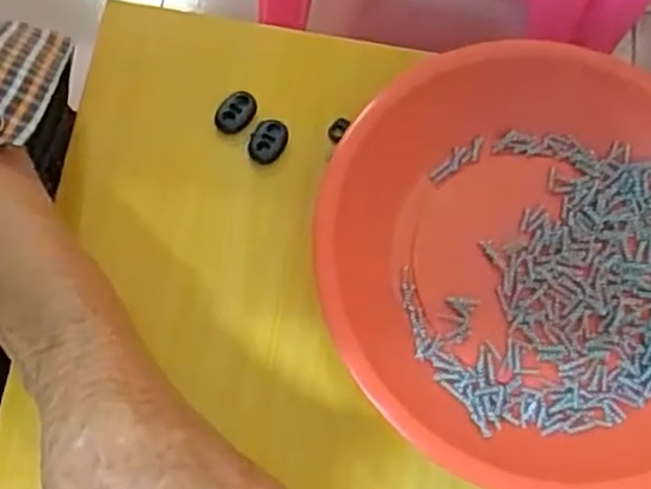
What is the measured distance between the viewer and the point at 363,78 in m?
0.35

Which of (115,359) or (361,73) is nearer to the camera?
(115,359)

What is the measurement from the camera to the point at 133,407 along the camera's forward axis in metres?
0.24

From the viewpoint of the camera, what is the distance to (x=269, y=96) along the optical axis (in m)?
0.35

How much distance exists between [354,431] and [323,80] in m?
0.16

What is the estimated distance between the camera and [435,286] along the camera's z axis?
0.33m

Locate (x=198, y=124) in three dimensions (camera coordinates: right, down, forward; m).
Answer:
(-0.058, -0.054, 0.343)

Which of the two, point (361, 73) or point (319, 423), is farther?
point (361, 73)

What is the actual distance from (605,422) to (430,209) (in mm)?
115

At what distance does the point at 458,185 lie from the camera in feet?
1.14

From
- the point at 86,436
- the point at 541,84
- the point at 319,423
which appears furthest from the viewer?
the point at 541,84

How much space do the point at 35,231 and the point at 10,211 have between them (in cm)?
1.3

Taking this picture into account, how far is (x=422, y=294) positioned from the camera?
0.33 m

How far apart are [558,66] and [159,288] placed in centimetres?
20.4

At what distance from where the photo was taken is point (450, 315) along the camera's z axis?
32.8 centimetres

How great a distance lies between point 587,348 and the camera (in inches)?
12.89

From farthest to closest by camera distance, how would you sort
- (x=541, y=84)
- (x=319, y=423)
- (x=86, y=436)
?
(x=541, y=84)
(x=319, y=423)
(x=86, y=436)

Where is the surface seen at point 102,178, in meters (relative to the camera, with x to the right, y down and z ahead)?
(-0.099, -0.029, 0.332)

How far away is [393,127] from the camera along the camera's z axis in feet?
1.09

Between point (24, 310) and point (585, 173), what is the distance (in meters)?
0.25

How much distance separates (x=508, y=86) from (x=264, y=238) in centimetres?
13.0

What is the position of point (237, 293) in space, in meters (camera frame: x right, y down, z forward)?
(-0.038, 0.021, 0.325)
